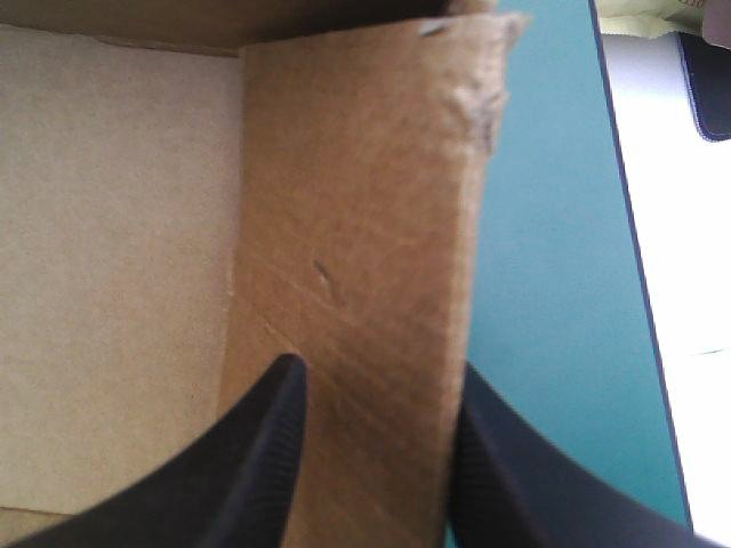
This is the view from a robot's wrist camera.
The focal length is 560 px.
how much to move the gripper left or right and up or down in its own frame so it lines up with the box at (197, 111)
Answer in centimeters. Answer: left 6.7, then up 4.5
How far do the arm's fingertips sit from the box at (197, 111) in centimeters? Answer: 14.7
